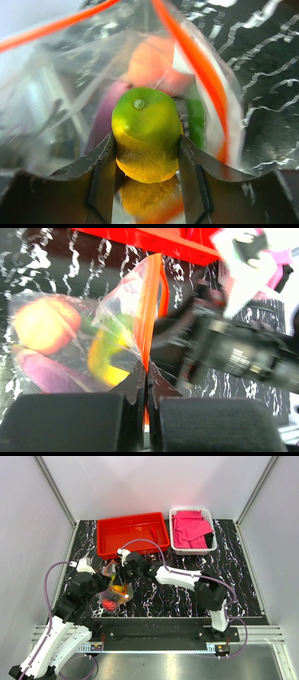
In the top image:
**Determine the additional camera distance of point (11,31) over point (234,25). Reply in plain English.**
Roughly 7.3 inches.

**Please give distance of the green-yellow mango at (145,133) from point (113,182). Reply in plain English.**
About 1.4 inches apart.

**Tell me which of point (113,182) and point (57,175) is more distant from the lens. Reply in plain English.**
Point (113,182) is farther.

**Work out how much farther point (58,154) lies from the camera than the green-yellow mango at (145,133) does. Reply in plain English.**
About 8.2 inches.

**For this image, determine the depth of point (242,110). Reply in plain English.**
8.7 inches from the camera.

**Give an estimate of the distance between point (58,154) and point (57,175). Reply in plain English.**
Close to 11.6 inches.

